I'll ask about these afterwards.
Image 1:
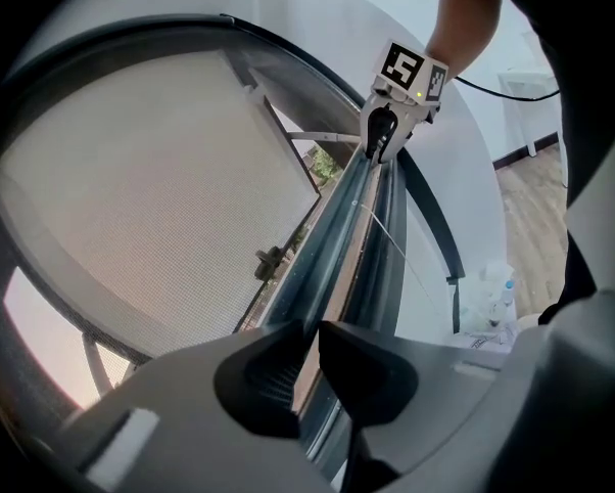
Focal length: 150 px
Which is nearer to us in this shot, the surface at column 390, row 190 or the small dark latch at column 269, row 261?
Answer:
The surface at column 390, row 190
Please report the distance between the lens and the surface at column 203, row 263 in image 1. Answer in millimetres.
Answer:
351 millimeters
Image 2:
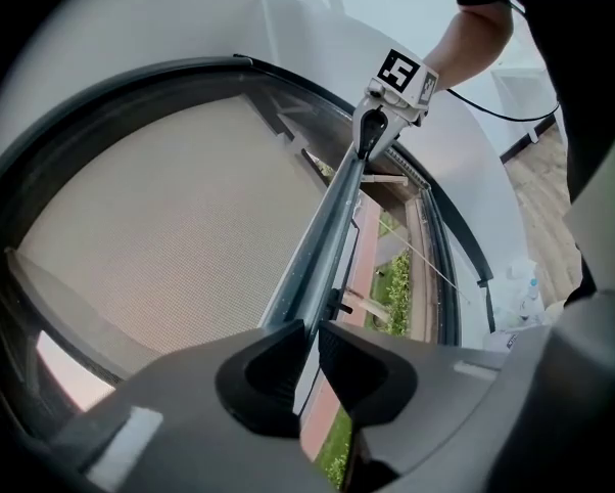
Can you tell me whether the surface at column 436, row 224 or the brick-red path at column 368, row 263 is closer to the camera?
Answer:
The surface at column 436, row 224
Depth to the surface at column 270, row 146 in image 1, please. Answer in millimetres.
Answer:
503 millimeters
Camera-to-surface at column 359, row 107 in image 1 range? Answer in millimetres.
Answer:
372 millimeters
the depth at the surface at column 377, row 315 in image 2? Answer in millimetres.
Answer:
4217 millimeters
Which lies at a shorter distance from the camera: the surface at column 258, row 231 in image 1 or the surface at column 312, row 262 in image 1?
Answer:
The surface at column 312, row 262 in image 1
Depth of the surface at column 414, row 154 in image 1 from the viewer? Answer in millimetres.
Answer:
428 millimeters
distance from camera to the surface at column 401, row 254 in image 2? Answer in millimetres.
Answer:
4675 millimeters
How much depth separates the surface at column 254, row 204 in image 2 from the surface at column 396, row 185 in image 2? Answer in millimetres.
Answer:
132 millimeters
